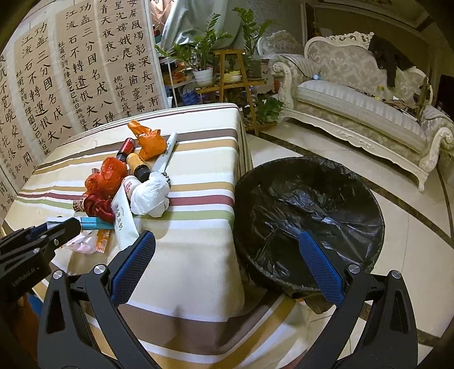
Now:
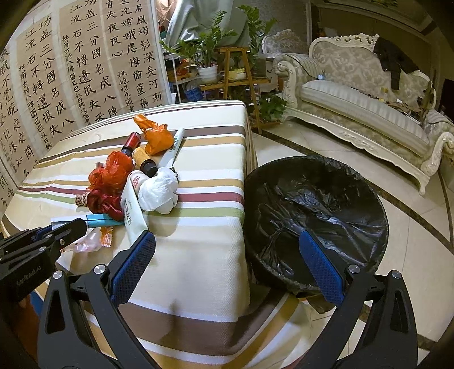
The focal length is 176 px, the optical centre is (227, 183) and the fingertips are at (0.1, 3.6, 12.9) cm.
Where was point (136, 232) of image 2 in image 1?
[126, 237]
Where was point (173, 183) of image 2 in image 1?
[164, 188]
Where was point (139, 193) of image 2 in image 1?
[131, 198]
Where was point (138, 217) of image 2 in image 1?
[129, 222]
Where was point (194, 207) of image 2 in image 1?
[185, 210]
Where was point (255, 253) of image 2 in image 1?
[248, 255]
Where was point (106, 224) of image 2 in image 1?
[99, 228]
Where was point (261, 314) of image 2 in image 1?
[255, 315]
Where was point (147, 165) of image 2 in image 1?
[140, 170]
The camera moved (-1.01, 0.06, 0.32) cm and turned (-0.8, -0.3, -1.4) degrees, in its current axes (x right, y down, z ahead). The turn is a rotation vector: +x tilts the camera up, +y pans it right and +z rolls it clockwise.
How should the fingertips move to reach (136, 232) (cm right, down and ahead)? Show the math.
Same point in image 1: (126, 237)
Lens distortion: large, but it mostly cancels out here
Without the rotation = (126, 237) rotated by (0.8, 0.3, 1.4) degrees = (126, 232)
Shift in x = 126 - 136 = -10 px
Pixels from centre = 126 - 227 = -101 px
Depth = (focal length × move right - pixels from centre × move ahead) / shift = (176 × (-1.01) - (-101) × 0.32) / (-10) = (-177.76 - (-32.32)) / (-10) = -145.44 / (-10) = 14.5 cm
Right of the camera ≈ -8.6 cm
Down from the camera ≈ 4.7 cm
Offset = (right, down, depth) - fingertips = (-8.6, 4.7, 14.5) - (0.1, 3.6, 12.9) = (-8.7, 1.1, 1.6) cm
Between the fingers? no
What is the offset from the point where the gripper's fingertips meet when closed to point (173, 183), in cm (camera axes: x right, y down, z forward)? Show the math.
Same point in image 1: (164, 188)
Lens distortion: small
Without the rotation = (164, 188) rotated by (0.8, 0.3, 1.4) degrees = (165, 184)
Shift in x = 165 - 173 = -8 px, too small to triangulate
Depth by eye ≈ 17.1 cm
Right of the camera ≈ -5.5 cm
Down from the camera ≈ 0.1 cm
Offset = (right, down, depth) - fingertips = (-5.5, 0.1, 17.1) - (0.1, 3.6, 12.9) = (-5.6, -3.5, 4.2) cm
Between the fingers? no
